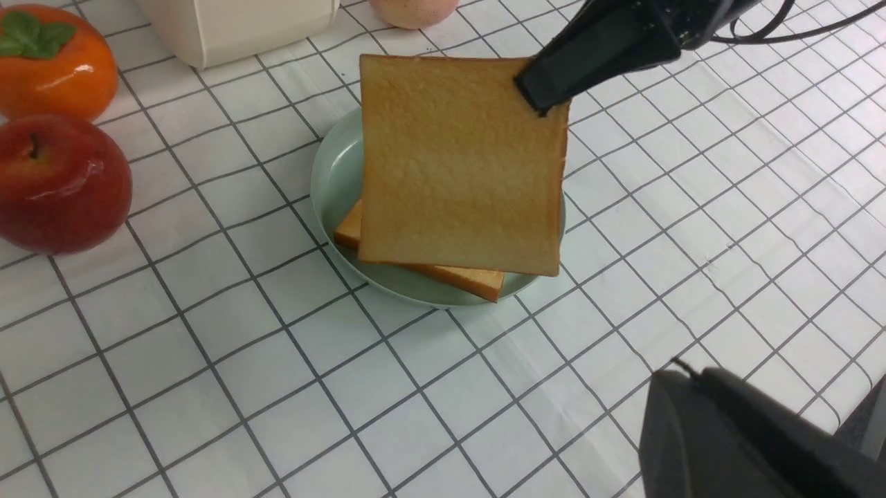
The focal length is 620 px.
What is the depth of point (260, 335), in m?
0.39
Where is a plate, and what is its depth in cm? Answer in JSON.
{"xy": [336, 177], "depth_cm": 45.5}
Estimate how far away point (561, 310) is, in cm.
44.4
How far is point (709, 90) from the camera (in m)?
0.60
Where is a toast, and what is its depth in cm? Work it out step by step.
Location: (462, 151)
Edge pixels: (459, 266), (464, 58)
Span in the image = √((464 - 459)² + (266 - 58)²) = 208 px
Actual span ≈ 10.9 cm
Distance from the camera = focal length × actual span / span in the image = 620 × 10.9 / 208 = 32.5 cm
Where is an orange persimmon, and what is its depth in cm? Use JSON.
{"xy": [57, 57], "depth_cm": 39.6}
